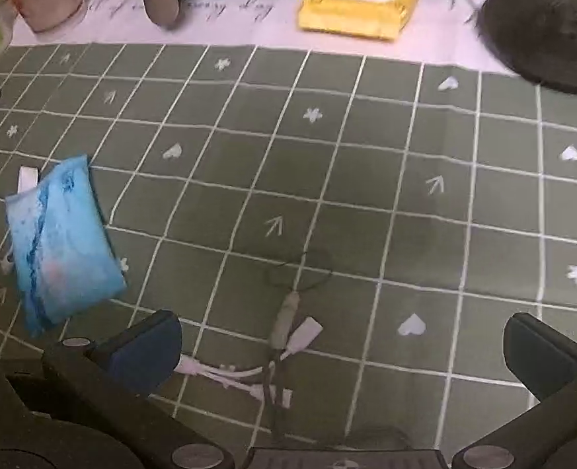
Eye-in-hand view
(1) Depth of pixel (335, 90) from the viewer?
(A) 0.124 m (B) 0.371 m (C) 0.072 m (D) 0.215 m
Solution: B
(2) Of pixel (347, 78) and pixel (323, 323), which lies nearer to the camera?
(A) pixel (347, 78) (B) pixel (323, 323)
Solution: B
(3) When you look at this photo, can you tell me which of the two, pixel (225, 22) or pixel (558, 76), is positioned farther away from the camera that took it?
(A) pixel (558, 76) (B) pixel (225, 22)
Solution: B
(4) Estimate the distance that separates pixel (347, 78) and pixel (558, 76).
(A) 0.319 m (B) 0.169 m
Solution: B
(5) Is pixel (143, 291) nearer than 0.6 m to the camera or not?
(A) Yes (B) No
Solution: A
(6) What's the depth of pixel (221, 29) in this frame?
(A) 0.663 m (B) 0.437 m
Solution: B
